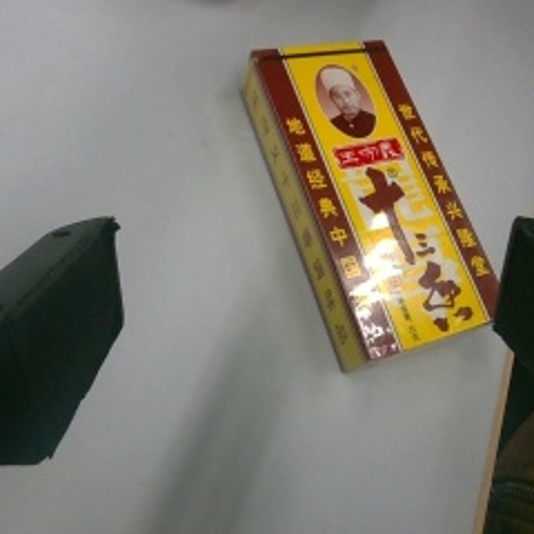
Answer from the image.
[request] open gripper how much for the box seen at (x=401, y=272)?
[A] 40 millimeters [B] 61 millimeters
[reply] [B] 61 millimeters
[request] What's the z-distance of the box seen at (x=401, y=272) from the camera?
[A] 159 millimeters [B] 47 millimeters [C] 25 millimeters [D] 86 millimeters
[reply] [A] 159 millimeters
